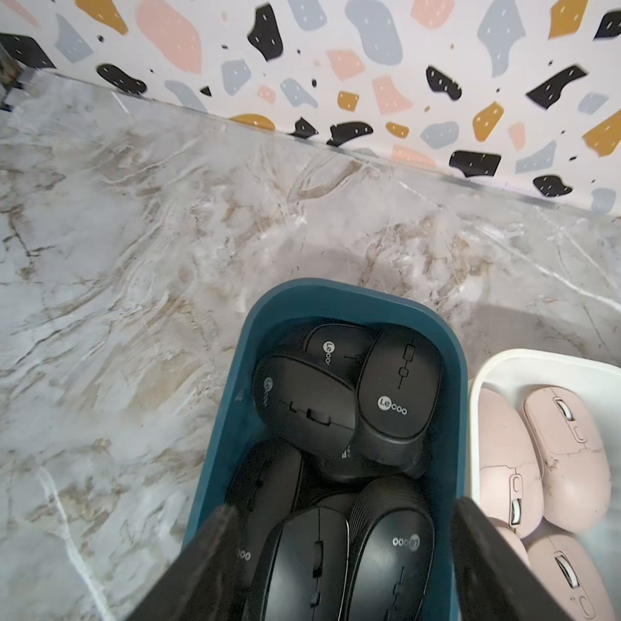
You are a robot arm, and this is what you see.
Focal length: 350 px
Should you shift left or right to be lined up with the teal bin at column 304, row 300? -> Left.
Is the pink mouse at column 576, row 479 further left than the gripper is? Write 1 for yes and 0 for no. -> 0
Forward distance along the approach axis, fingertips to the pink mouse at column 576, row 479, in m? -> Around 0.127 m.
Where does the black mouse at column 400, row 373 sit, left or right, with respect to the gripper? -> Right.
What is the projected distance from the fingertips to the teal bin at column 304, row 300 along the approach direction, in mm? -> Around 187 mm.
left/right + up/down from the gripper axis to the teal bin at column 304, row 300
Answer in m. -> Left: 0.026 m, down: 0.020 m.
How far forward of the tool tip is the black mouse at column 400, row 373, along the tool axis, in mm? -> Around 149 mm.
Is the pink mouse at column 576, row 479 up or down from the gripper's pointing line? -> Down.
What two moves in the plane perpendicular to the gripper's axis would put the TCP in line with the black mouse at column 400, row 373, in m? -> Right: 0.046 m, down: 0.058 m.
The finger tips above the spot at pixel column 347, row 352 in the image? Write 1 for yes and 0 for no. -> 0.
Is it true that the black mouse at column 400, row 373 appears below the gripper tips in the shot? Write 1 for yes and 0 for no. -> 0.
